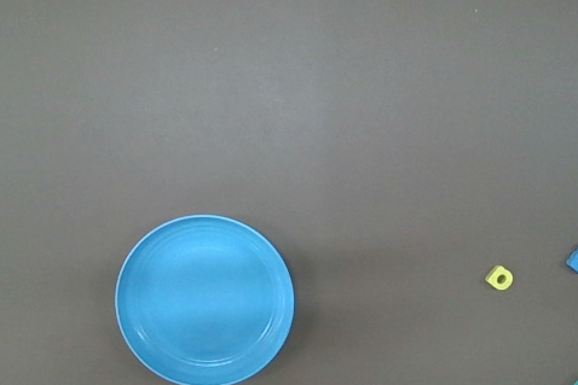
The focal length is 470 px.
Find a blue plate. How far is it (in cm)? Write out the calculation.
Position in the image: (203, 301)
Edge pixels: (115, 301), (293, 301)
Apparent span = 293 - 115 = 178 px
Real span: about 19.7 cm
Depth = focal length * real span / apparent span = 470 * 19.7 / 178 = 52.0 cm
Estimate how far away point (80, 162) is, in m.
0.524
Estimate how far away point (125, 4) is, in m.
0.504
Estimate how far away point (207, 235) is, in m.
0.528
